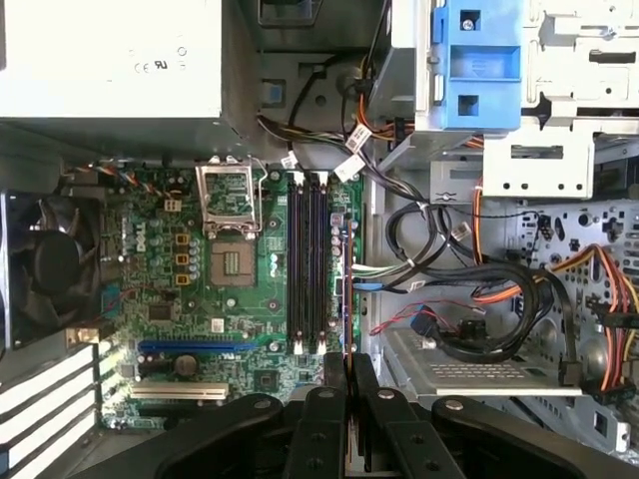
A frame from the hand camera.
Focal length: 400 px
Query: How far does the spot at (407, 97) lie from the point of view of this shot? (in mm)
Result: 293 mm.
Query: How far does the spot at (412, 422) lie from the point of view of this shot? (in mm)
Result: 96 mm.
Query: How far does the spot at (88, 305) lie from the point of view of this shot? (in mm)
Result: 299 mm.
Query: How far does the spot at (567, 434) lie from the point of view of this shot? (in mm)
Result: 268 mm.
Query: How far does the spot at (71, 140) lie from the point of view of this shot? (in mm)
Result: 273 mm.
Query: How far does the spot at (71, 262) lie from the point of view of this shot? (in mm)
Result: 278 mm.
